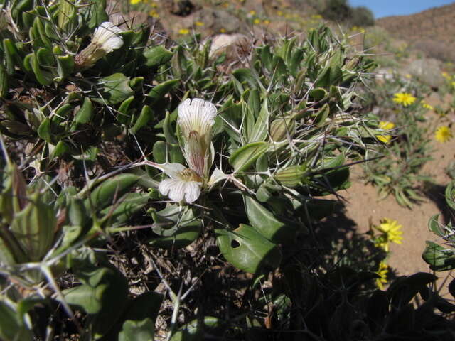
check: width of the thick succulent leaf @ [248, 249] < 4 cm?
yes
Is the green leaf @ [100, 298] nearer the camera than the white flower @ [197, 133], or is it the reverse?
It looks like the green leaf is nearer.
